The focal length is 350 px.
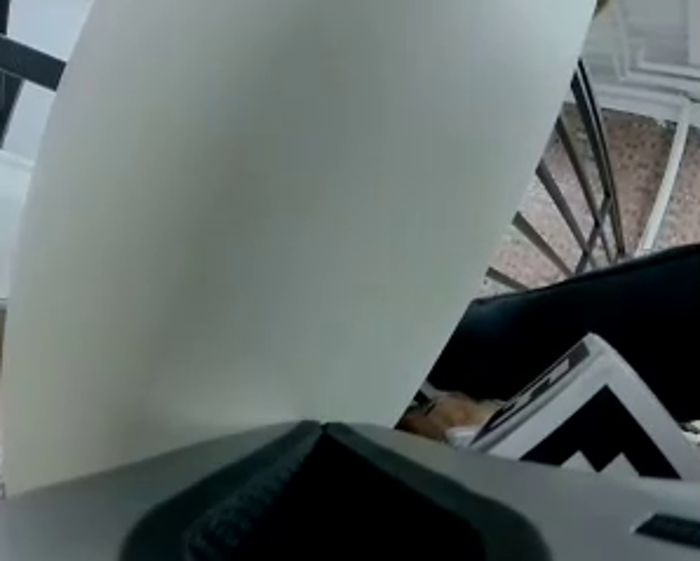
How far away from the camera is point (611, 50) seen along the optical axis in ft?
10.61

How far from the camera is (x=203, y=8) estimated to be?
62 mm

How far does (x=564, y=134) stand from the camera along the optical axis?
47.44 inches

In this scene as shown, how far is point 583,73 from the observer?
1.07 m

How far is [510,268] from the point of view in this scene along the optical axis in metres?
4.50
